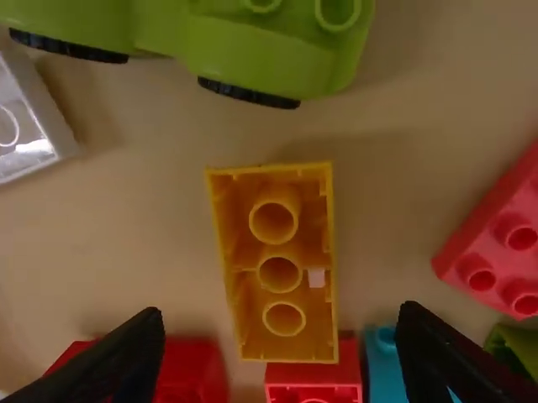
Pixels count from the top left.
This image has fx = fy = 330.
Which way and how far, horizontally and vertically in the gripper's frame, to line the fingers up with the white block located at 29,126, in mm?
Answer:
left 79 mm, up 49 mm
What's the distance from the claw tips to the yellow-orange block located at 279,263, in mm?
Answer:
approximately 18 mm
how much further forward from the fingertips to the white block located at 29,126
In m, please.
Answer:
approximately 0.034 m
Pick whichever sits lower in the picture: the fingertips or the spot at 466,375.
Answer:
the spot at 466,375
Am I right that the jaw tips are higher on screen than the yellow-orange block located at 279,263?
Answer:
no
